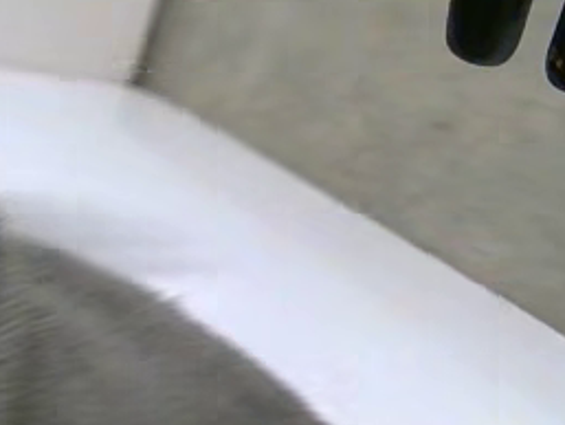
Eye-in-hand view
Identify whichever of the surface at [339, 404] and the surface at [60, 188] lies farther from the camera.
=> The surface at [60, 188]
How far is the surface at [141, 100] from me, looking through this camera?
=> Around 90.9 cm
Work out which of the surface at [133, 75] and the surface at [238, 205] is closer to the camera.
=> The surface at [238, 205]
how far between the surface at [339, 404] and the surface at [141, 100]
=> Around 56.2 cm
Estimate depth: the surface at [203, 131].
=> Around 87.8 cm
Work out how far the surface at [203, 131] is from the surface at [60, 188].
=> Around 33.1 cm
